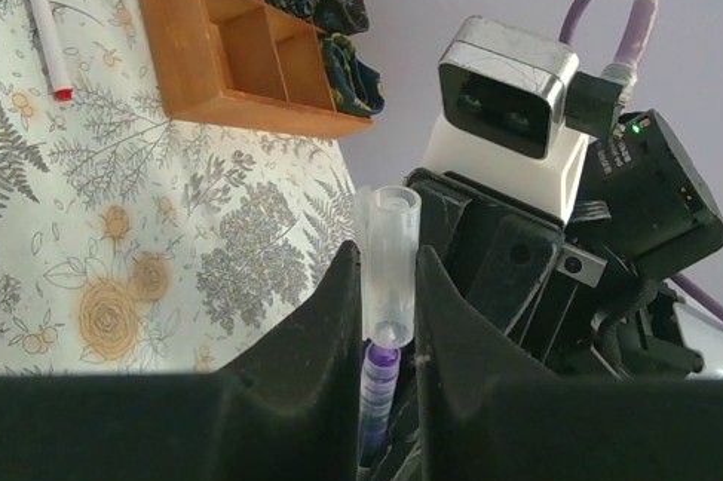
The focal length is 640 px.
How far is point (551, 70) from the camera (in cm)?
20.6
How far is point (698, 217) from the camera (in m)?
0.28
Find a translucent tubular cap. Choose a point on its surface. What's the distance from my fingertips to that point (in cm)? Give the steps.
Where the fingertips would meet: at (393, 256), depth ≈ 14.9 cm
Translucent tubular cap: at (388, 207), depth ≈ 13.7 cm
Forward = object depth − fingertip depth = 13.7 − 14.9 = -1.2 cm
Right of the fingertips ≈ -0.1 cm
Down from the fingertips ≈ -1.2 cm
Straight-line distance = √(forward² + right² + down²) = √((-1.2)² + (-0.1)² + (-1.2)²) = 1.7 cm
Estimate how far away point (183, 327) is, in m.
0.40
